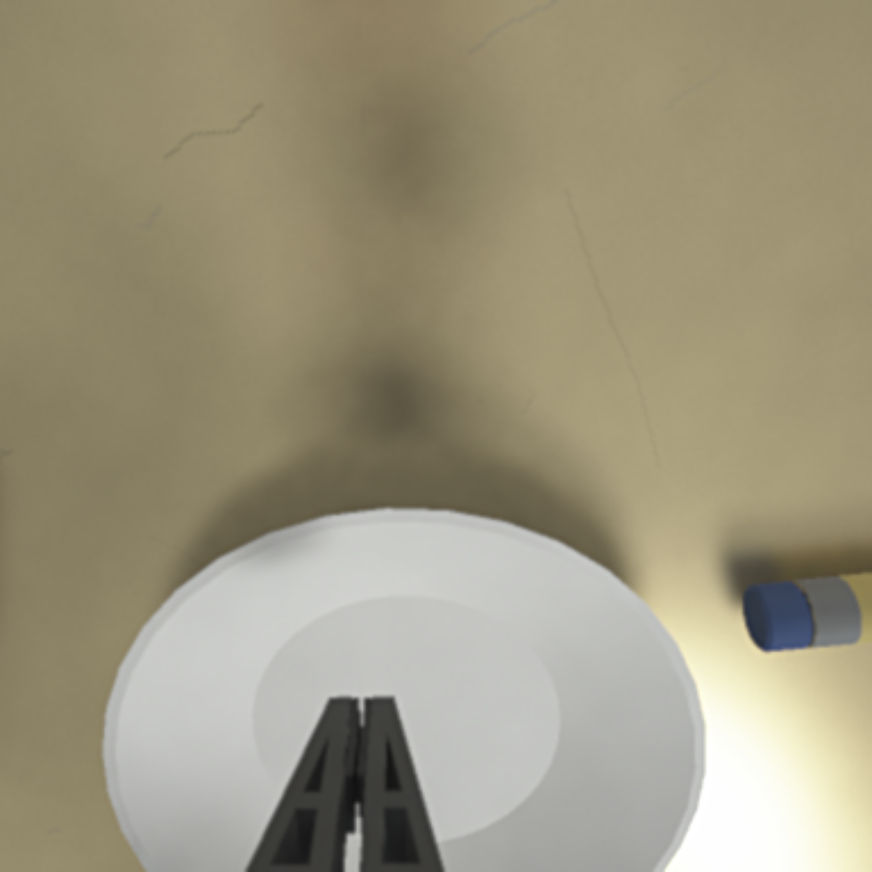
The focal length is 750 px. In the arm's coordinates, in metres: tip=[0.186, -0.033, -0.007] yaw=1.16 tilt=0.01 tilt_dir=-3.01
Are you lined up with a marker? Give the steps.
Marker: pixel (870, 607)
Spot straight below the gripper: (372, 615)
Offset right in the picture: about 0.117 m
Offset up in the picture: about 0.009 m
Picture right, in the arm's axes = (cos(yaw), sin(yaw)) = (cos(1.16), sin(1.16)) = (0.399, 0.917)
Picture up, in the arm's axes = (-sin(yaw), cos(yaw)) = (-0.917, 0.399)
Move = offset right * picture right + offset up * picture up = 0.117 * (0.399, 0.917) + 0.009 * (-0.917, 0.399) = (0.038, 0.111) m
Goal = tip + move = (0.186, -0.033) + (0.038, 0.111) = (0.224, 0.078) m
Length of the move = sqrt(0.038^2 + 0.111^2) = 0.117 m
Lined up (within 0.02 m)? 0.117 >= 0.02, so no
